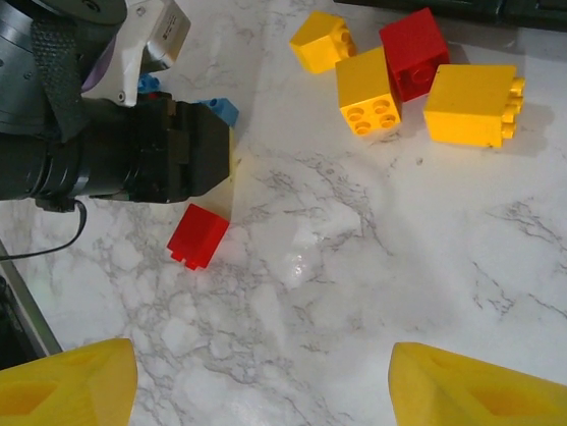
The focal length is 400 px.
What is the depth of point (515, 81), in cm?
20.4
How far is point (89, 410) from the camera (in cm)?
7.0
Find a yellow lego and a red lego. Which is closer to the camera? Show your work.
Yellow lego: pixel (474, 104), depth ≈ 20.6 cm
Red lego: pixel (415, 46), depth ≈ 23.8 cm
Compare the depths: 20.6 < 23.8
Answer: yellow lego
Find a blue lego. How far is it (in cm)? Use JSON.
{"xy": [227, 107], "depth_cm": 32.6}
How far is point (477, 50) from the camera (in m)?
0.251
